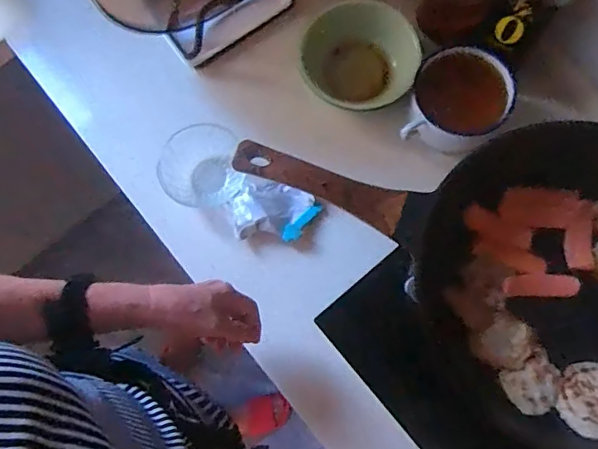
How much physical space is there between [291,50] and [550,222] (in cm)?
44.6

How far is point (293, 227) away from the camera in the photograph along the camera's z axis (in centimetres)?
67.7

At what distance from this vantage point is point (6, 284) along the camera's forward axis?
460 mm

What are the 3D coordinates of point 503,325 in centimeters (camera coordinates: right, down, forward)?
(23.9, 11.8, 56.3)

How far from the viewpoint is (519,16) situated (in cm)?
60.5

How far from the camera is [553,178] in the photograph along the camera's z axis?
1.931 feet

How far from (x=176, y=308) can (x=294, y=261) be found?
8.44 inches

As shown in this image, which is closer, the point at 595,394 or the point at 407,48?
the point at 595,394

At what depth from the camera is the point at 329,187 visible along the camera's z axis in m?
0.498

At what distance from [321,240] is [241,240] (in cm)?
11.2

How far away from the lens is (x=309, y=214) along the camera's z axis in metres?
0.682

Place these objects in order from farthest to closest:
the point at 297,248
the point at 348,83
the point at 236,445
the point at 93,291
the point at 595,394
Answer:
the point at 348,83, the point at 297,248, the point at 236,445, the point at 595,394, the point at 93,291

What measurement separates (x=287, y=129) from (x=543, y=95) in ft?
1.267

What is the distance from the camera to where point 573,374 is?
1.807 ft

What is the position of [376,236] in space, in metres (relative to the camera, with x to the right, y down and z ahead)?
(0.108, 0.017, 0.668)

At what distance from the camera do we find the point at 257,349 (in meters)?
0.655

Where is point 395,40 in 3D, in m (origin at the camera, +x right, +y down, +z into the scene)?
(0.139, -0.264, 0.693)

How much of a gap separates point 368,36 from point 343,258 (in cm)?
33.7

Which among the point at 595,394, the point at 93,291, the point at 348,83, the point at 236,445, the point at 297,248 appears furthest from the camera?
the point at 348,83

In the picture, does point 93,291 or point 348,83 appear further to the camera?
point 348,83

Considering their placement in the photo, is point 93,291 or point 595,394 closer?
point 93,291

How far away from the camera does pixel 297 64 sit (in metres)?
0.745

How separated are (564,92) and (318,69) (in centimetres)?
36.3
